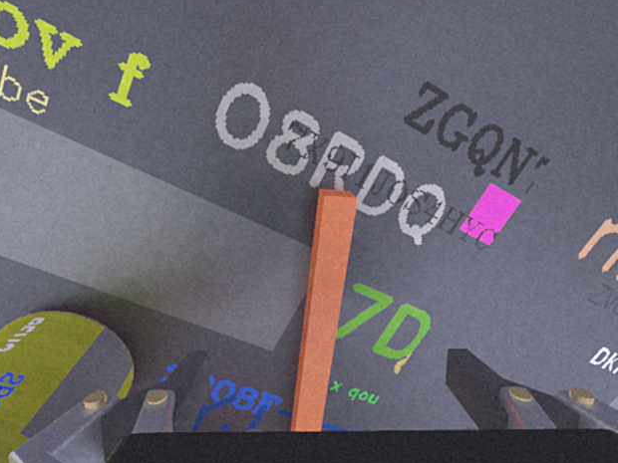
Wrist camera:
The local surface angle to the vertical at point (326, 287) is 90°.
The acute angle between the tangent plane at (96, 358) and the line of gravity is 0°.
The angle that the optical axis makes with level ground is 70°.
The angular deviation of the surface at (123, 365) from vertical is 0°.
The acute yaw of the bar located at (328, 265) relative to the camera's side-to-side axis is 84°.
